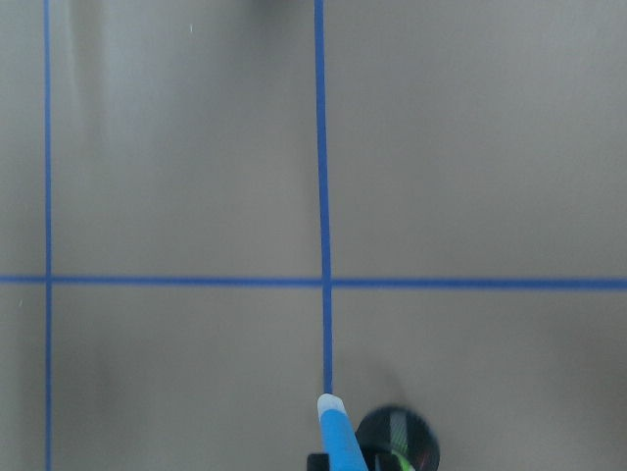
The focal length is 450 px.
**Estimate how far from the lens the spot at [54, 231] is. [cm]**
Around 57.5 cm

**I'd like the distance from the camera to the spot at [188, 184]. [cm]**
Around 51.8 cm

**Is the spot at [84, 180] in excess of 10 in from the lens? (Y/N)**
Y

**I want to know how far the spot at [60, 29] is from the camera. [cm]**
Around 57.8 cm

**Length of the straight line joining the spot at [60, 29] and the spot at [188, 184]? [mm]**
Around 281 mm

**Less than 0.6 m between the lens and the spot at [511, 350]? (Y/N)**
Y

